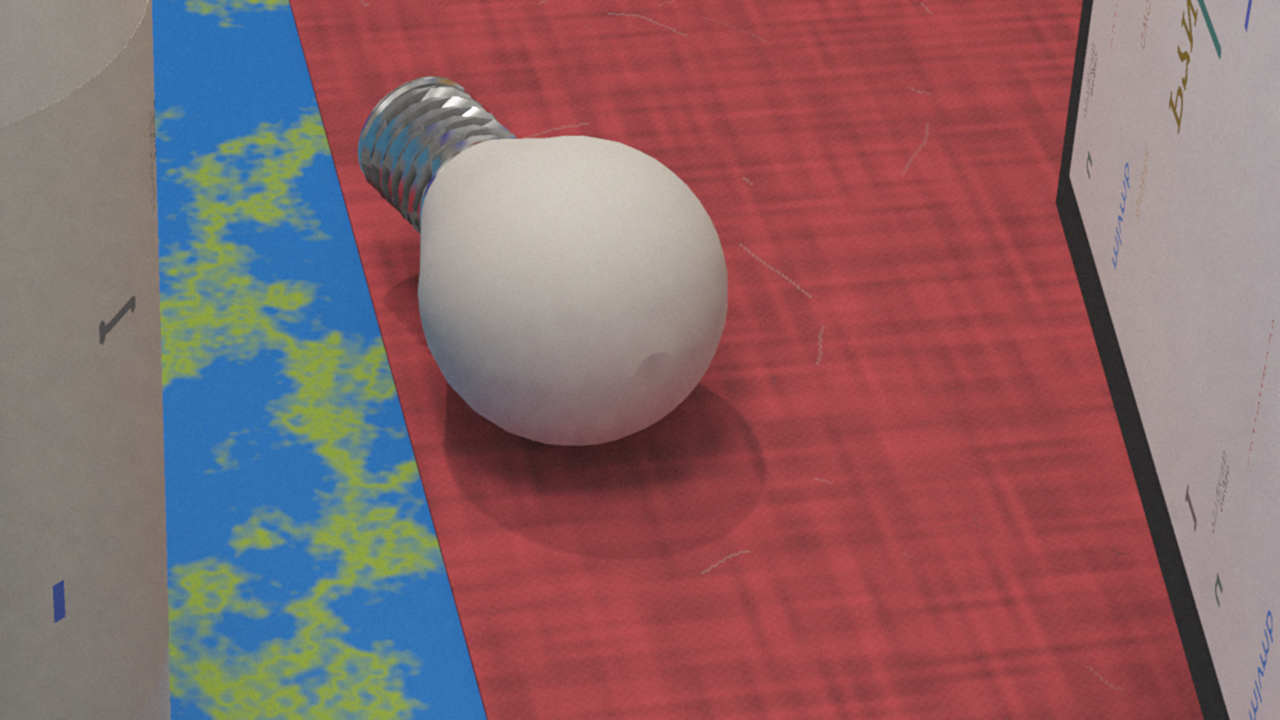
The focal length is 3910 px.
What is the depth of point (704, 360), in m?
0.690
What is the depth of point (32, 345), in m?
0.524
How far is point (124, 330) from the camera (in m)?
0.543
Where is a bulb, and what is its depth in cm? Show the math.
Position in the image: (549, 266)
Edge pixels: (475, 411), (577, 136)
Size in the image = √((577 - 475)² + (411 - 136)²) = 293 px
Physical size ≈ 5.2 cm
Distance = focal length · physical size / size in the image = 3910 · 5.2 / 293 = 69.4 cm
